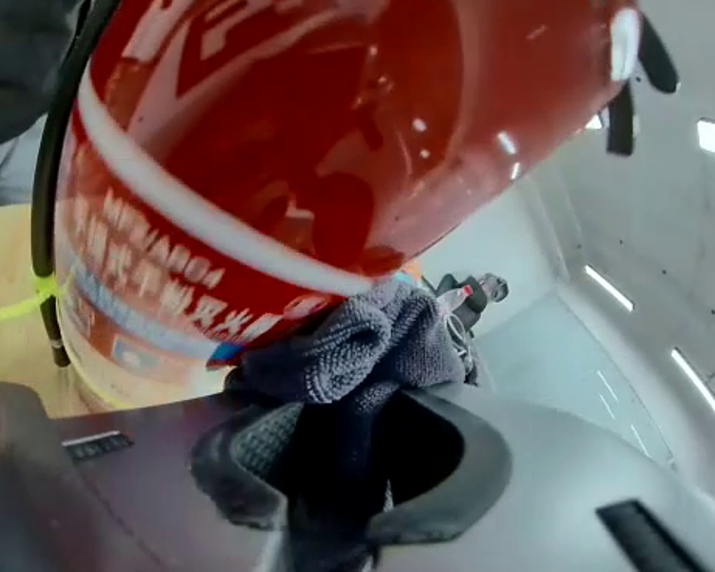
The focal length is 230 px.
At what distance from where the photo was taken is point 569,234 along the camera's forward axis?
3.709 m

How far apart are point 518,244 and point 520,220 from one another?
521 millimetres

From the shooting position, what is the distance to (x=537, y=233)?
164.91 inches

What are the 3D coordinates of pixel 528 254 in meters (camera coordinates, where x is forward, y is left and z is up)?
(4.479, -3.748, 0.596)

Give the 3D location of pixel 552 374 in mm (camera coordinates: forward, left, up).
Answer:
(3813, -3837, -1851)

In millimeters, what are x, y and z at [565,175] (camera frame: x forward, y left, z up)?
(3109, -3754, 1853)

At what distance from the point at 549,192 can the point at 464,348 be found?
403.7 centimetres

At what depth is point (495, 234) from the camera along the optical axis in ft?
14.134

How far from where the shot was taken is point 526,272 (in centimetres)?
470.1

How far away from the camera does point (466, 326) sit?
178.2cm

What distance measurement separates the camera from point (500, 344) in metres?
5.016

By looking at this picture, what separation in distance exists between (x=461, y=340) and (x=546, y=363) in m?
4.426

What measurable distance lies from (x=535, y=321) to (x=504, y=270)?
1447mm

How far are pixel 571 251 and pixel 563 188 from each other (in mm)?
1465

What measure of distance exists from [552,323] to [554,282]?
1112 millimetres

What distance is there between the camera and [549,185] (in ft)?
10.694

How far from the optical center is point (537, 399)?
3793mm

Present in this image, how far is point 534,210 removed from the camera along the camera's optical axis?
3.932 m
